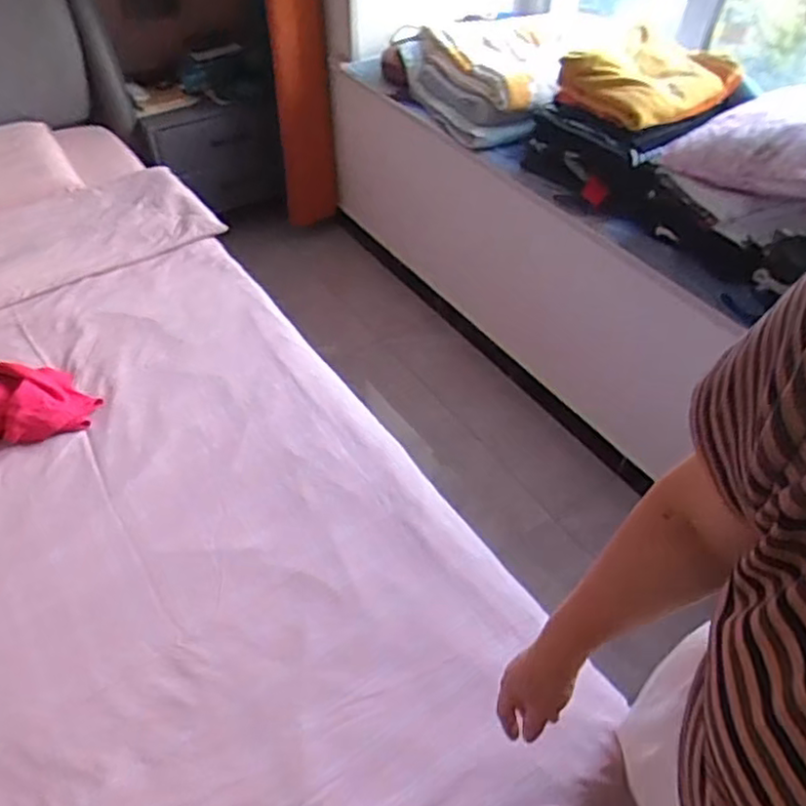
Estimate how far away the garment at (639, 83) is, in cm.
135.6
